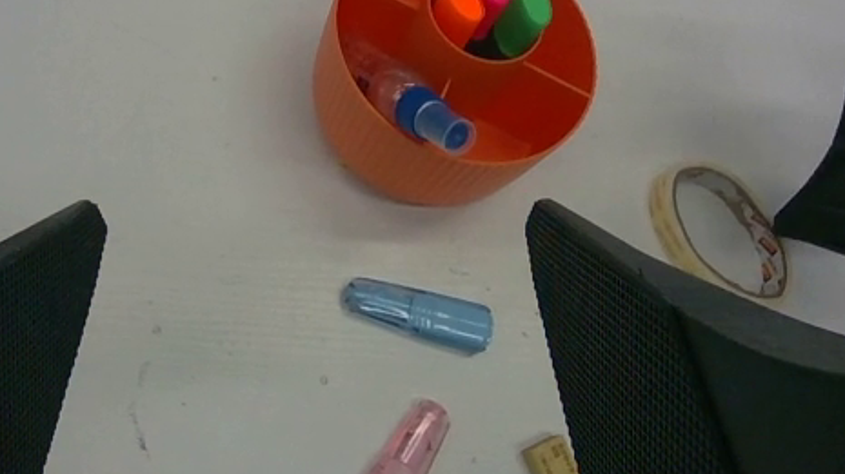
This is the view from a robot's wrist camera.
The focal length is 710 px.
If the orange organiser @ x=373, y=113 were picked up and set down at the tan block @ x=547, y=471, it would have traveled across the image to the right.
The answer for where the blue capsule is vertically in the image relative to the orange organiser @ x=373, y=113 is down.
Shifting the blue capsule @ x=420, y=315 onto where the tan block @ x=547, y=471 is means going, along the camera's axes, 0.066 metres right, 0.080 metres down and 0.017 metres back.
